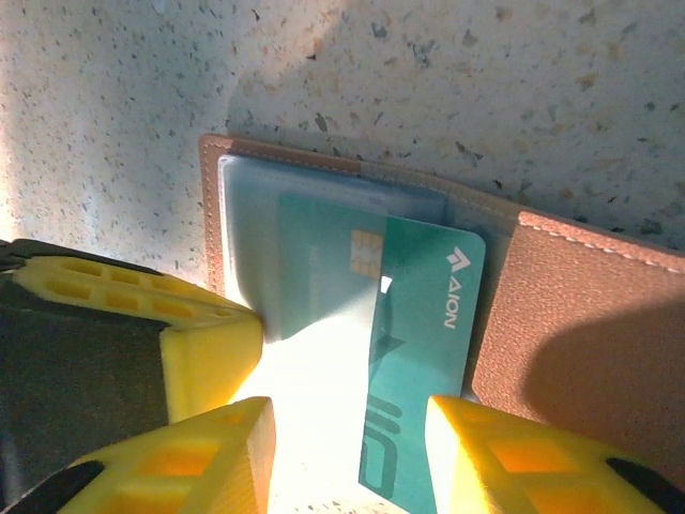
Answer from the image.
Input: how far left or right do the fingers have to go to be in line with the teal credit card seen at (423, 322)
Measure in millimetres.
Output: Right: 16 mm
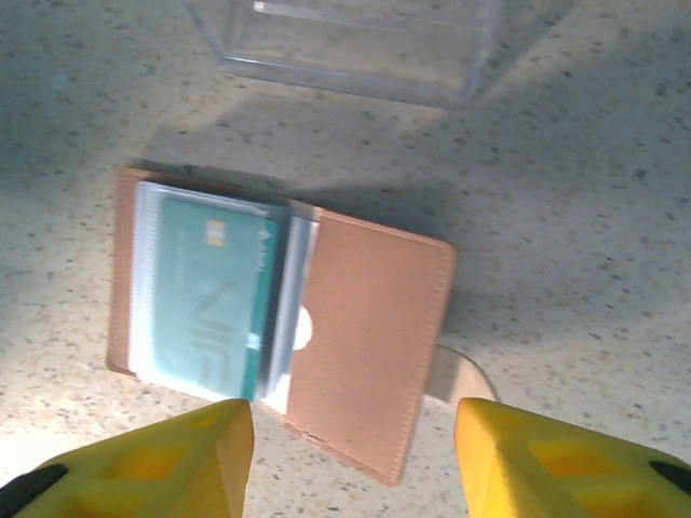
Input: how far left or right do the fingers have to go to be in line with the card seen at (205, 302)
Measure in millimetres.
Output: Left: 64 mm
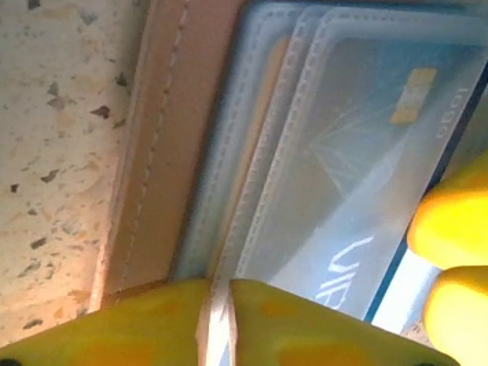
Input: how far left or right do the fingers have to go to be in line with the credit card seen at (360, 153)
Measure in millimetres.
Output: Right: 26 mm
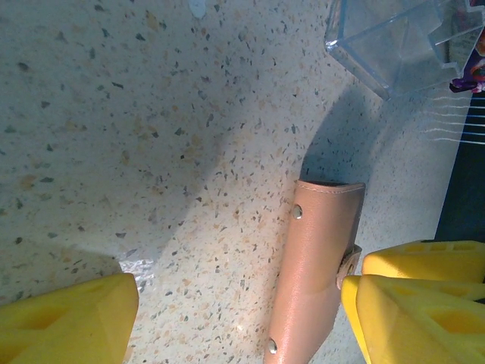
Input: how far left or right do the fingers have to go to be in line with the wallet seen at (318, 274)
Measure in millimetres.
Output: Right: 37 mm
